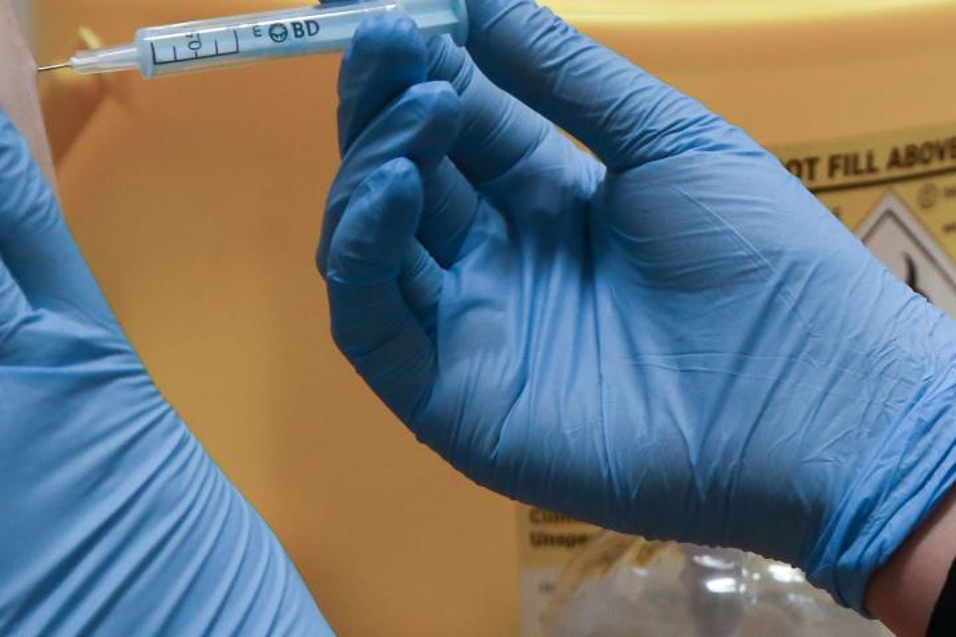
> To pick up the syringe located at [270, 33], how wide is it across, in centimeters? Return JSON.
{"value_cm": 1.0}
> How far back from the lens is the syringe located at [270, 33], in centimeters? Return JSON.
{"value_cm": 52.0}
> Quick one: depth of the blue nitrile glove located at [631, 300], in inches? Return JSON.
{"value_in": 21.4}
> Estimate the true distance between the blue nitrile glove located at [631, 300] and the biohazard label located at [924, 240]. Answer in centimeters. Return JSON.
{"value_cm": 8.5}
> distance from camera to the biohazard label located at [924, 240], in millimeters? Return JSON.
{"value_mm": 588}
